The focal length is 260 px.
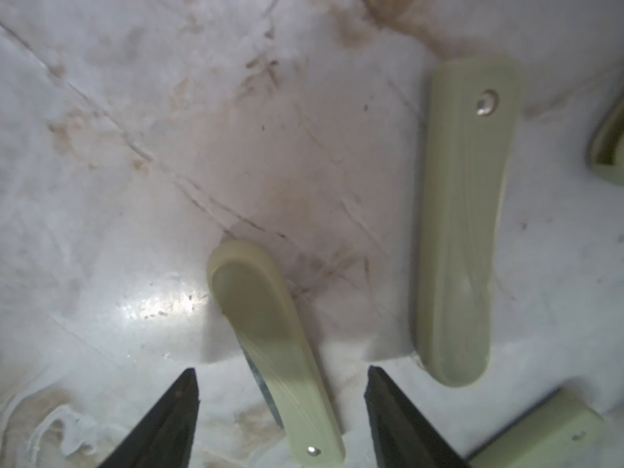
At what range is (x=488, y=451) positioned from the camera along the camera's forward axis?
0.416 ft

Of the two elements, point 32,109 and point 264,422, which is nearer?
point 32,109

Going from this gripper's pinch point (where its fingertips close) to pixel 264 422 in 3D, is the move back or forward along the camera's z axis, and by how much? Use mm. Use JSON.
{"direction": "forward", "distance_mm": 19}

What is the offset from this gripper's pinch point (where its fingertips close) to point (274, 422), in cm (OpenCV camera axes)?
(-0.7, 2.7, 2.0)

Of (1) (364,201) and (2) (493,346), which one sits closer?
(1) (364,201)

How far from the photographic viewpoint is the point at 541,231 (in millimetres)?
97

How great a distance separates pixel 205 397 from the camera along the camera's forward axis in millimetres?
107

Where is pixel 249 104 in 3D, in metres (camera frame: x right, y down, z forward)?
(-0.018, -0.035, 0.074)

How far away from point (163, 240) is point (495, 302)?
121 millimetres

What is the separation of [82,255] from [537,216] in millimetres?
154

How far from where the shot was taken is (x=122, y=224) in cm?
8.0

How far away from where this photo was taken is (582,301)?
4.26 inches

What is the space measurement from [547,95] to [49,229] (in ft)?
0.520

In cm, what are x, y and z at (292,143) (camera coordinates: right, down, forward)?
(-0.6, -2.5, 7.9)

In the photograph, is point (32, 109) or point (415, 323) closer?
point (32, 109)

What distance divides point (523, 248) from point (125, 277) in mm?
139

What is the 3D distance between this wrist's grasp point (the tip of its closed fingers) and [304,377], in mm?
7

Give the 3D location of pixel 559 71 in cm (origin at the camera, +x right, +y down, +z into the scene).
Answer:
(6.8, -4.2, 8.1)

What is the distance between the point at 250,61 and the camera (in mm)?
71

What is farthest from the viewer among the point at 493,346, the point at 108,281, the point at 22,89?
the point at 493,346

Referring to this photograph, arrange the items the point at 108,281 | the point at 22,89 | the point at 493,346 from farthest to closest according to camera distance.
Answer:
the point at 493,346
the point at 108,281
the point at 22,89

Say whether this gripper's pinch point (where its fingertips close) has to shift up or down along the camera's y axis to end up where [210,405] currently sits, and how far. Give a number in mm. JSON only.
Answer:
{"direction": "down", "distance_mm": 18}

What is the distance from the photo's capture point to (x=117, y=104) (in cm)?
7.0

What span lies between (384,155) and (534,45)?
0.152 ft

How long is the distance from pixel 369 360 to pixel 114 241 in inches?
4.05

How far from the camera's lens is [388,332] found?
0.344 feet

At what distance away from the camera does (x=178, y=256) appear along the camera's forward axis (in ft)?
0.282
